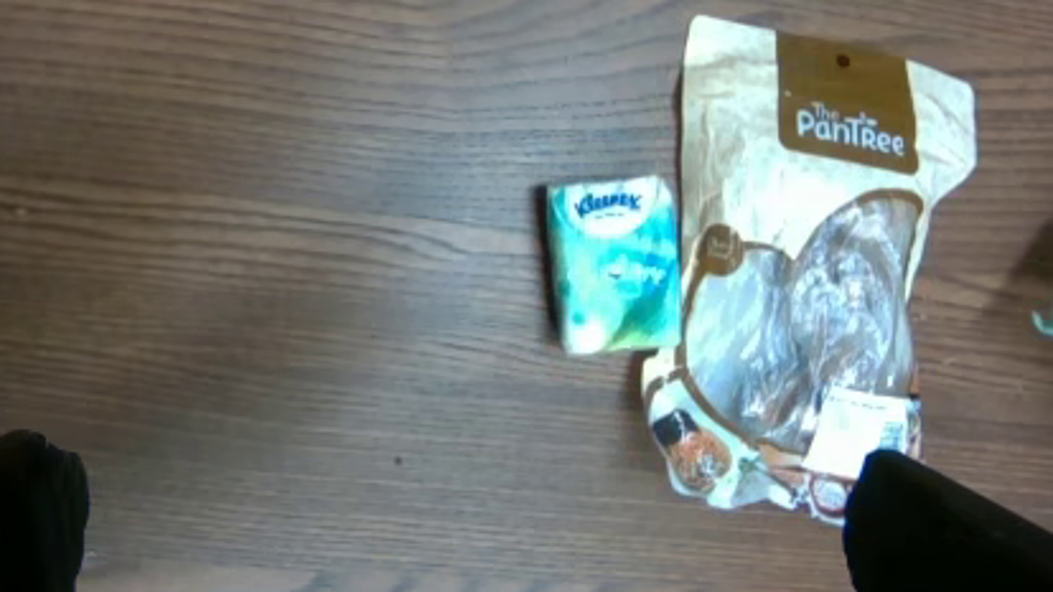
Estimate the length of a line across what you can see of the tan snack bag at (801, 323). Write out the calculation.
Physical size ≈ 22.0 cm
Edge pixels: (778, 502), (839, 43)
Size in pixels = sqrt((839 - 778)^2 + (502 - 43)^2) = 463 px
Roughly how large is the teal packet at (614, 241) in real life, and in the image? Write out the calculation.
Physical size ≈ 7.5 cm
Edge pixels: (608, 181), (625, 350)
Size in pixels = sqrt((625 - 608)^2 + (350 - 181)^2) = 170 px
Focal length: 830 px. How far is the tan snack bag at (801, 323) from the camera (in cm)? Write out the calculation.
Depth = focal length * physical size / size in pixels = 830 * 22.0 / 463 = 39.4 cm
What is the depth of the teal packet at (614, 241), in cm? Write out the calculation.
Depth = focal length * physical size / size in pixels = 830 * 7.5 / 170 = 36.6 cm
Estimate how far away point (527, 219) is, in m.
0.388
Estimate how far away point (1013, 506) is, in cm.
42.0
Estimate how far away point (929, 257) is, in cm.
41.7
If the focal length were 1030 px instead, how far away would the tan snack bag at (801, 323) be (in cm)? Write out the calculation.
Depth = focal length * physical size / size in pixels = 1030 * 22.0 / 463 = 48.9 cm
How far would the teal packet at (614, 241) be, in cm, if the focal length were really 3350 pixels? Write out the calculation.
Depth = focal length * physical size / size in pixels = 3350 * 7.5 / 170 = 147.8 cm
